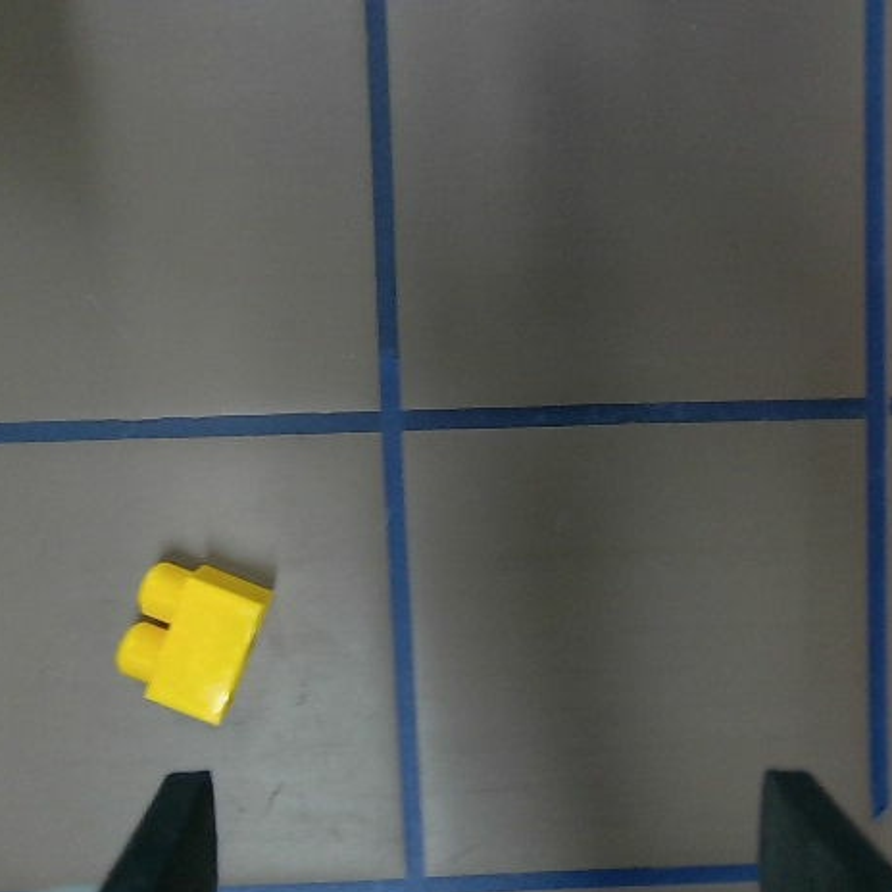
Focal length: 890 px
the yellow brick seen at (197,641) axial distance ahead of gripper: 24.8 centimeters
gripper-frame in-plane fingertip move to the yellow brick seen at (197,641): Left by 12.0 centimeters; down by 5.3 centimeters
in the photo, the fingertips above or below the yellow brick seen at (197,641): Below
